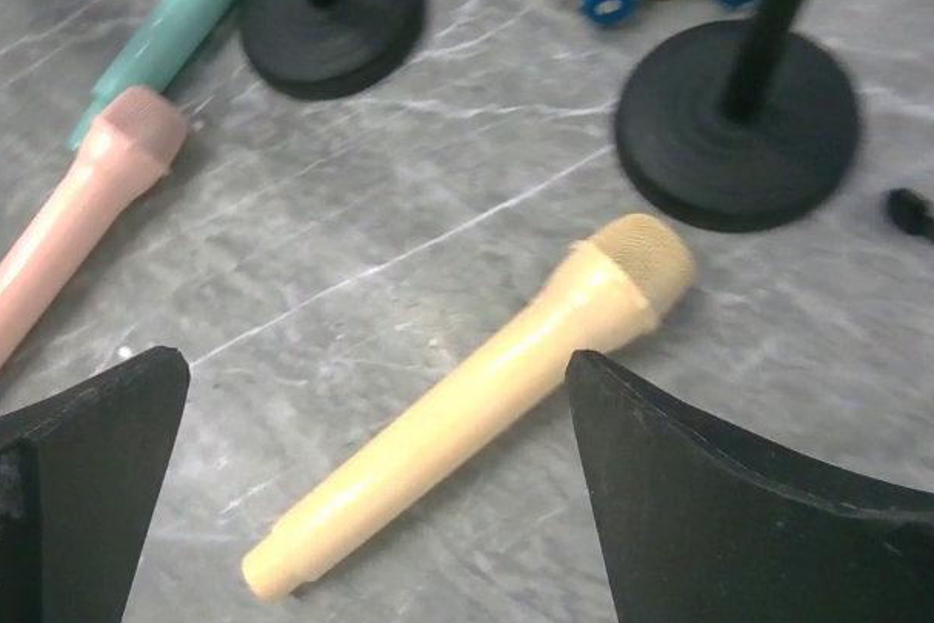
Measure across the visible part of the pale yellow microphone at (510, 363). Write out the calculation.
Real span ≈ 23.1 cm
Edges: (243, 562), (679, 238)
Apparent span = √((679 − 243)² + (562 − 238)²) = 543 px
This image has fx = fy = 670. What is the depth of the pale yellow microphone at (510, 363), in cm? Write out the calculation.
Distance = focal length × real span ÷ apparent span = 670 × 23.1 ÷ 543 = 28.5 cm
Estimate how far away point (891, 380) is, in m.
0.27
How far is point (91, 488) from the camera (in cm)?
10.7
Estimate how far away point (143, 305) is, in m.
0.37
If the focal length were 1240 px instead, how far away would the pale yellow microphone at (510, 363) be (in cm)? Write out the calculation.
Distance = focal length × real span ÷ apparent span = 1240 × 23.1 ÷ 543 = 52.8 cm
